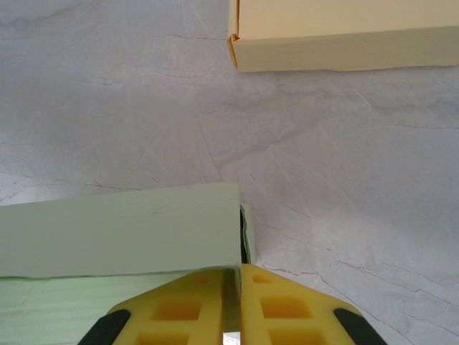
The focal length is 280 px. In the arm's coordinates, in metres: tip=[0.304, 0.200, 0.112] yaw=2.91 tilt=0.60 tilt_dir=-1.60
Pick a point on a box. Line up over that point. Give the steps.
Box: pixel (287, 35)
Where the gripper would land: (250, 244)
Error right in the picture ≈ 0.027 m
Error up in the picture ≈ 0.118 m
Picture right, in the arm's axes = (cos(yaw), sin(yaw)) = (cos(2.91), sin(2.91)) = (-0.973, 0.230)
Picture up, in the arm's axes = (-sin(yaw), cos(yaw)) = (-0.230, -0.973)
Move = error right * picture right + error up * picture up = 0.027 * (-0.973, 0.230) + 0.118 * (-0.230, -0.973) = (-0.053, -0.109) m
Goal = tip + move = (0.304, 0.200) + (-0.053, -0.109) = (0.251, 0.091) m
Length of the move = sqrt((-0.053)^2 + (-0.109)^2) = 0.121 m
Lined up before the move (within 0.02 m)? 0.121 >= 0.02, so no
